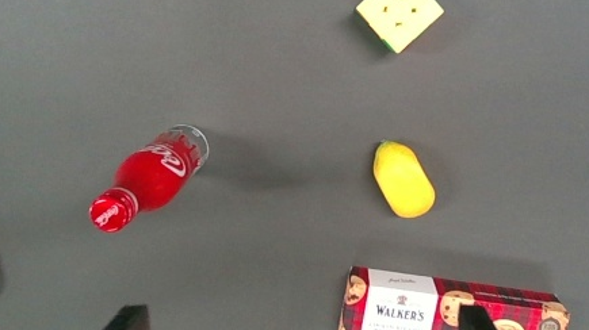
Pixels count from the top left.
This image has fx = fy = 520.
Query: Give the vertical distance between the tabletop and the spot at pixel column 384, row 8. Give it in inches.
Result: About 2.1 inches
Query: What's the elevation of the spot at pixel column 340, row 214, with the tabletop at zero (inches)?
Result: About 0.0 inches
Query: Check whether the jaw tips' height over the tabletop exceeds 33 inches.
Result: Nope
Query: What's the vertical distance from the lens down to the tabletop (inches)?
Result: About 21.0 inches
